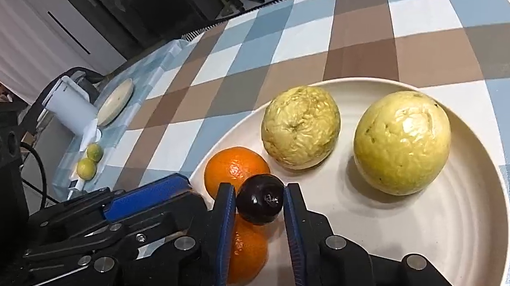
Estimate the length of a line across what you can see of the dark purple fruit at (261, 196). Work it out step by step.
True size ≈ 2.5 cm
Endpoints: (249, 222), (272, 175)
Size in pixels = √((272 - 249)² + (222 - 175)²) = 52 px
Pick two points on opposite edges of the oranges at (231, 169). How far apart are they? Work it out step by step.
True size ≈ 3.9 cm
Endpoints: (204, 185), (258, 154)
Size in pixels = √((258 - 204)² + (185 - 154)²) = 62 px
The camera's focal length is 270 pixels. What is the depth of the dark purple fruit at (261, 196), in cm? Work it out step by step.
Distance from the camera = focal length · true size / size in pixels = 270 · 2.5 / 52 = 13.0 cm
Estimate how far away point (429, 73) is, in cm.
16.3
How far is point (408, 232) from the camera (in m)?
0.112
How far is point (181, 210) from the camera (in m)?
0.133
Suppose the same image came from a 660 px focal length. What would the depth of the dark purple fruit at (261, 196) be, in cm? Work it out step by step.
Distance from the camera = focal length · true size / size in pixels = 660 · 2.5 / 52 = 31.7 cm
